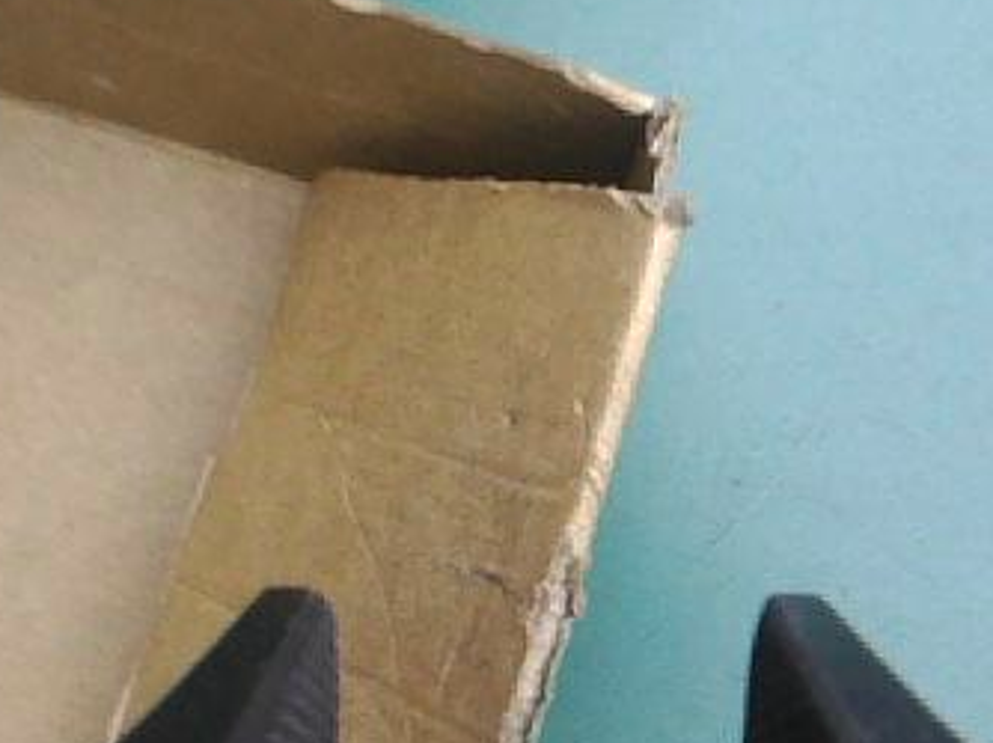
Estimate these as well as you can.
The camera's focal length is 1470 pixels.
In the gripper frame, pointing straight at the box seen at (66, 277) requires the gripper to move down.
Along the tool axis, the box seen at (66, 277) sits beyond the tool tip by 18 centimeters.
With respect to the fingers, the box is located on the left.
